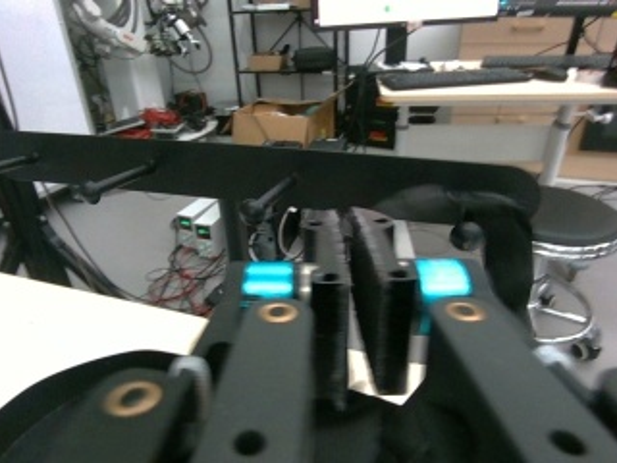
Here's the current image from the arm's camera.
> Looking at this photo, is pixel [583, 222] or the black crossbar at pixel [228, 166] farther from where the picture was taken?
pixel [583, 222]
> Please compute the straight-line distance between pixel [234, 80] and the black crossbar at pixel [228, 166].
314.9 cm
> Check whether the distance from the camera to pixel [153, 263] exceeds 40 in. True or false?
true
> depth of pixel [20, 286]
44.4 cm
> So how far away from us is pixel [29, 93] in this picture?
180.7 cm
